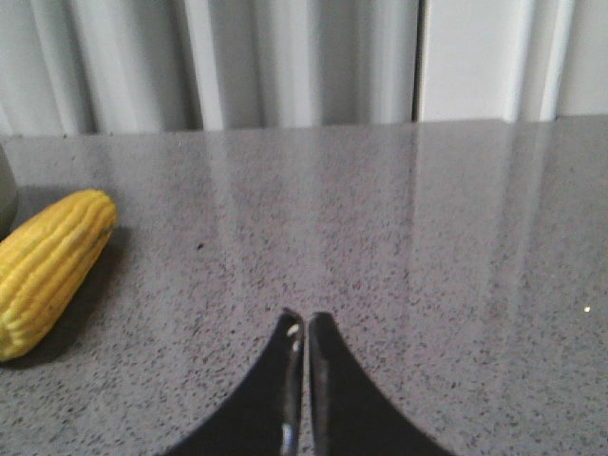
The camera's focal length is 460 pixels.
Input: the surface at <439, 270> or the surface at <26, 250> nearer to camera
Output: The surface at <26, 250>.
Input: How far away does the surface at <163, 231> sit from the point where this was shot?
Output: 370mm.
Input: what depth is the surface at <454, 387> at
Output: 217mm.
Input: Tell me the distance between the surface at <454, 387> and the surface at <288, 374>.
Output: 160mm.
